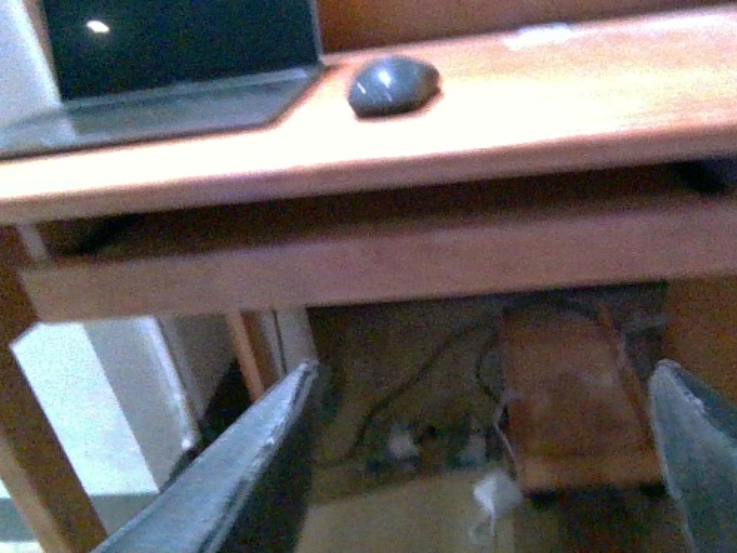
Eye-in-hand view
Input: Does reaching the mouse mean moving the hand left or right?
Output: left
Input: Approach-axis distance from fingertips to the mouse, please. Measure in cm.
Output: 37.7
